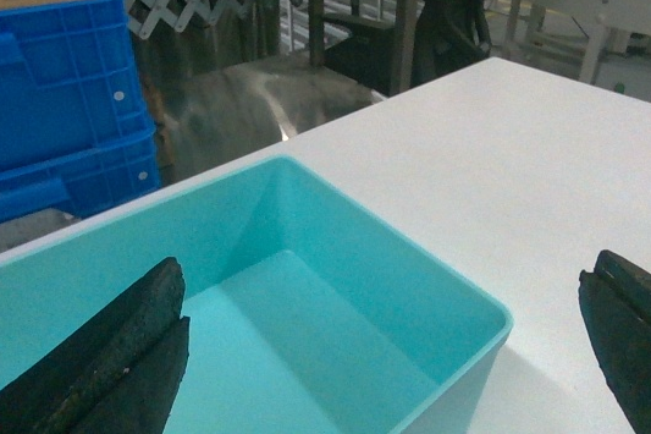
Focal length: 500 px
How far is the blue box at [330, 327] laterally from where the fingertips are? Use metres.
Left by 0.020 metres.
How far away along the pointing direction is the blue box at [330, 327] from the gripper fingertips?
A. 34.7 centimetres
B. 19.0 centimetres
B
